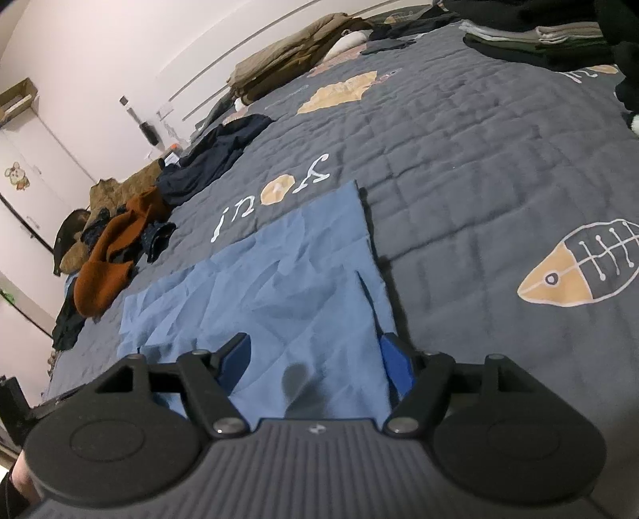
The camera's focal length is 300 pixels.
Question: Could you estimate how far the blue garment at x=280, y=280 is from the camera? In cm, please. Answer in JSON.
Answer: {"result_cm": 25.1}

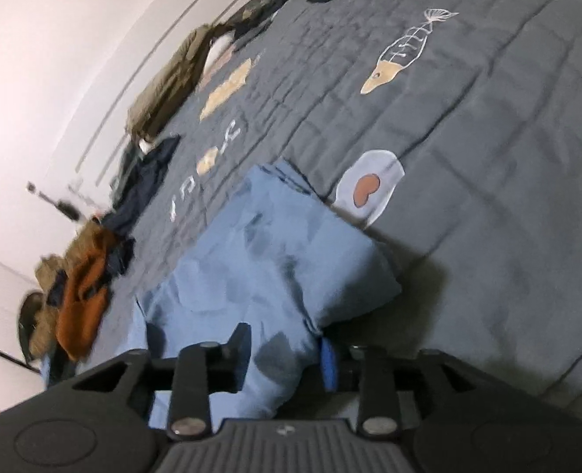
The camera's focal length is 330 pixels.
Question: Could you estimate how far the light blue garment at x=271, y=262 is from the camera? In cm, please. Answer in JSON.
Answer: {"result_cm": 20.0}

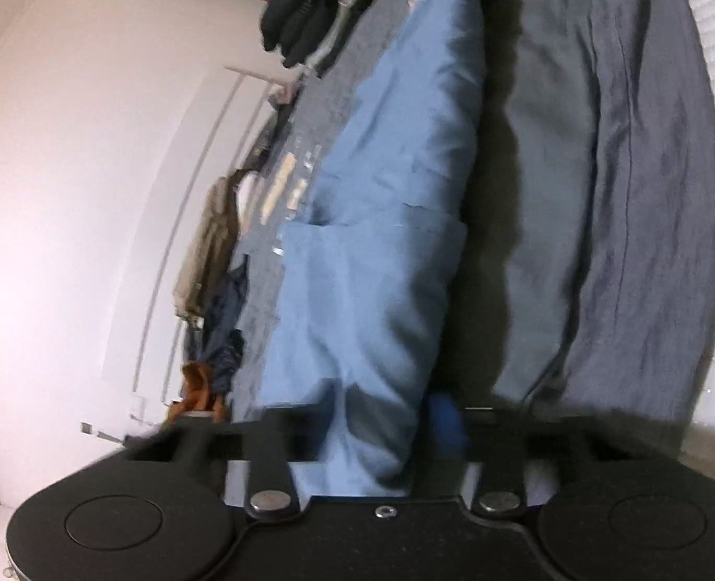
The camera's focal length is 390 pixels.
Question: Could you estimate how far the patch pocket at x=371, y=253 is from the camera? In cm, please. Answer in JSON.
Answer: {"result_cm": 17.1}

